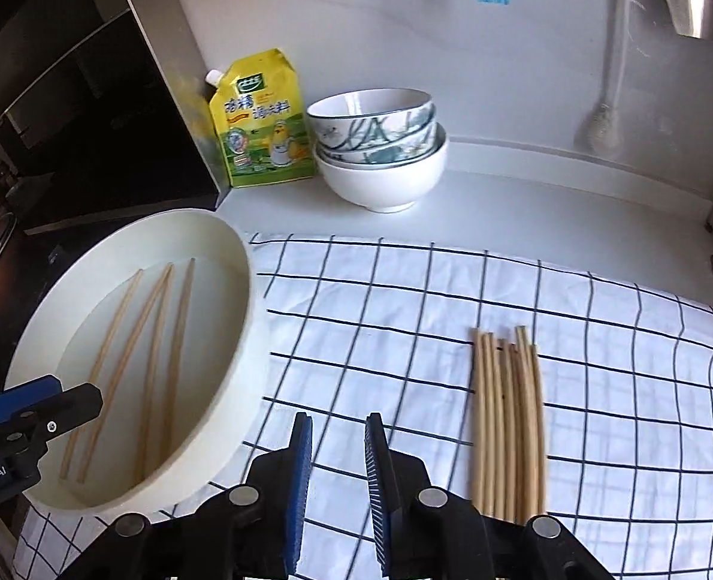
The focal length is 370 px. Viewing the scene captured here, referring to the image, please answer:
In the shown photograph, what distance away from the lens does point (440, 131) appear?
34.1 centimetres

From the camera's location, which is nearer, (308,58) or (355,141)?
(355,141)

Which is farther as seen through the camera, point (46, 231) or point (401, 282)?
point (46, 231)

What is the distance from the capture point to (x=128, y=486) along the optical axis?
0.210 m

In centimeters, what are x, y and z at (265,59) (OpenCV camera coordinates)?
(-10.4, -28.5, 37.6)

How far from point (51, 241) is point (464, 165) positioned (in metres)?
0.771

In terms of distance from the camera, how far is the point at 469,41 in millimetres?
311

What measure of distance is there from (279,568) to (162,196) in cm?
54.6

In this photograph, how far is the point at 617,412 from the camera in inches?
8.53

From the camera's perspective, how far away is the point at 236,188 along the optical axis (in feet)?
1.607

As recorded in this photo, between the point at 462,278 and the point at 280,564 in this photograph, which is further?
the point at 462,278

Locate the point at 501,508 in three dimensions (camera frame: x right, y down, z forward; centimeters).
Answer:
(9.4, 13.4, 18.9)

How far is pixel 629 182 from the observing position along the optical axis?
1.141ft

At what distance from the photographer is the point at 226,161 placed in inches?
18.43

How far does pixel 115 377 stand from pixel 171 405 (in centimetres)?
7.7

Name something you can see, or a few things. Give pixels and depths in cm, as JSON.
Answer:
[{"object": "yellow refill pouch", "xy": [263, 119], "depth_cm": 42.6}, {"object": "cloth", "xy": [395, 323], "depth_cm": 29.7}]

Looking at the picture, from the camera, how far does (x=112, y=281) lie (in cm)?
35.5

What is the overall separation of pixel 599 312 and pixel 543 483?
148mm
